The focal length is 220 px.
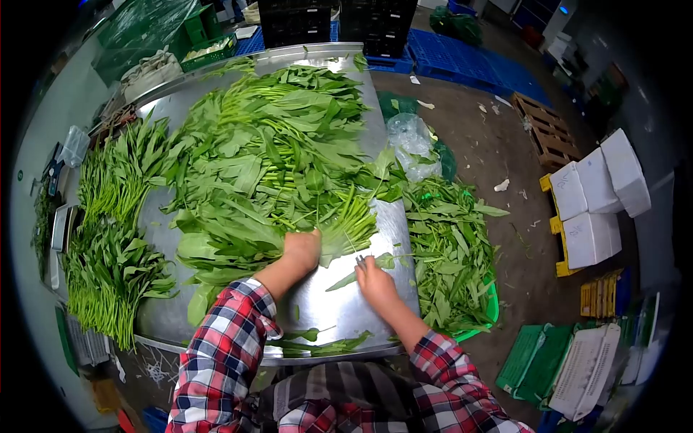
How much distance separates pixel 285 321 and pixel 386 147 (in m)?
0.520

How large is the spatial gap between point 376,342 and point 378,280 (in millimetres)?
162

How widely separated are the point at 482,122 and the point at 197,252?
7.160ft

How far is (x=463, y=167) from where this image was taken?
5.002ft

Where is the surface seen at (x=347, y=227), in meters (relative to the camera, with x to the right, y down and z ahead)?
(-0.007, 0.024, 0.500)

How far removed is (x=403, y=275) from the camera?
509mm

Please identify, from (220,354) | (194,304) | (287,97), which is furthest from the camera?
(287,97)

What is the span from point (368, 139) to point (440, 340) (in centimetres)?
53.6

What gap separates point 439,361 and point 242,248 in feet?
1.241

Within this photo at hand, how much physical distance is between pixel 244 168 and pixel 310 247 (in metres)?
0.243

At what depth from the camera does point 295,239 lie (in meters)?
0.435

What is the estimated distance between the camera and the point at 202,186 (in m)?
0.502

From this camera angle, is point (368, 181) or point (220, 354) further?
point (368, 181)

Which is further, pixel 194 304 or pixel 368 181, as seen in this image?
pixel 368 181

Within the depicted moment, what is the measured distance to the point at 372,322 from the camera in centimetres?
47.4

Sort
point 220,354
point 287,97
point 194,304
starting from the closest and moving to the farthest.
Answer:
point 220,354, point 194,304, point 287,97

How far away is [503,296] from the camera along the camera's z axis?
4.094 feet

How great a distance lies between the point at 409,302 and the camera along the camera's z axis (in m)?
0.494

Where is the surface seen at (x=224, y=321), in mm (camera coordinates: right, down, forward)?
(-160, 132, 226)

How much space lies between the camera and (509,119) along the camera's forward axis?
1762mm

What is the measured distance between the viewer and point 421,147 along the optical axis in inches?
37.93

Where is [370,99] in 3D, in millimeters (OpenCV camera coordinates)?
(66, -391, 663)
